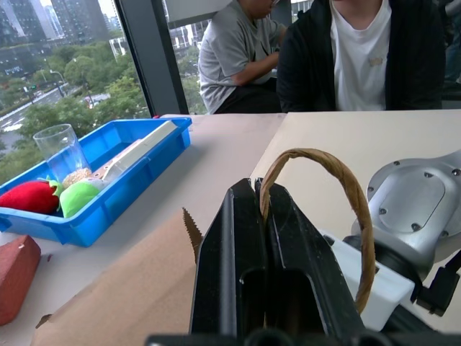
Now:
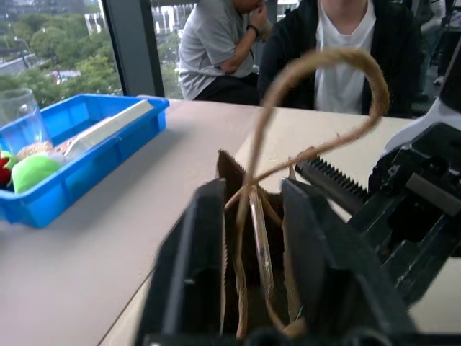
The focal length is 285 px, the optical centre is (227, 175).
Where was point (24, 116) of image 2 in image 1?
[65, 147]
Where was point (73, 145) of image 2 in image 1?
[109, 170]
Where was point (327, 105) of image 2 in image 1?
[349, 102]
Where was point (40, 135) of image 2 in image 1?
[80, 163]
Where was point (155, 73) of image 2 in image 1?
[177, 90]
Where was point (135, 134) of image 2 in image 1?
[162, 153]
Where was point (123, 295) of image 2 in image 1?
hidden
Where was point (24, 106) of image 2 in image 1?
[65, 138]
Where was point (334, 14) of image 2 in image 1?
[347, 12]
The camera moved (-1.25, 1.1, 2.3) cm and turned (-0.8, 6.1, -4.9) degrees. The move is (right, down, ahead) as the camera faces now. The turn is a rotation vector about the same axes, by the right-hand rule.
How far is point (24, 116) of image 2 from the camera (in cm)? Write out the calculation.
Same point in image 1: (65, 147)
Lens distortion: small
With the camera's turn undone = (65, 147) rotated by (0.8, -6.1, 4.9) degrees = (25, 125)
Parallax in y = 125 - 116 = 9 px, too small to triangulate
Depth by eye ~ 41.9 cm
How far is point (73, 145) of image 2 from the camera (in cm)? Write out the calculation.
Same point in image 1: (109, 170)
Lens distortion: small
With the camera's turn undone = (109, 170) rotated by (0.8, -6.1, 4.9) degrees = (73, 154)
Parallax in y = 154 - 145 = 9 px, too small to triangulate
Depth by eye ~ 39.9 cm
